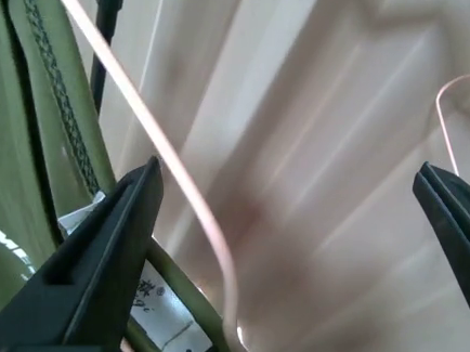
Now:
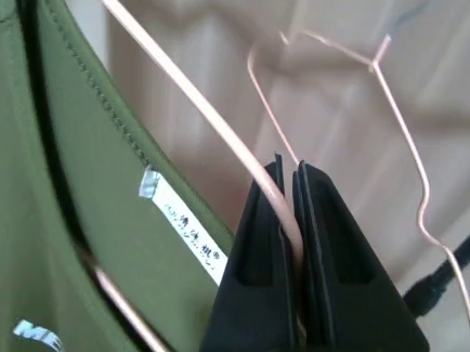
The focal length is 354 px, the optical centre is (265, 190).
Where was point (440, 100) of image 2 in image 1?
out of view
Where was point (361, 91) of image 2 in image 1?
out of view
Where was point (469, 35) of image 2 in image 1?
out of view
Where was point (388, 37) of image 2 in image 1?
out of view
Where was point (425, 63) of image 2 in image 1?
out of view
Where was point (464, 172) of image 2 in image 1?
out of view
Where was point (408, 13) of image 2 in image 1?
out of view
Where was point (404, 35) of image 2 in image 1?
out of view
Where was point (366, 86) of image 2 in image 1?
out of view
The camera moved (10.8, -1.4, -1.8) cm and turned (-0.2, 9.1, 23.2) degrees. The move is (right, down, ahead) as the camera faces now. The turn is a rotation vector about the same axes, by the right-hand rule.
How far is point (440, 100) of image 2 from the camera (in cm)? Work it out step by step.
Match in image 1: out of view, so can't triangulate
Depth ≈ 42.9 cm
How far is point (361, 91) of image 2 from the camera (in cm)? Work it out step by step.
Match in image 1: out of view, so can't triangulate
Depth ≈ 45.8 cm
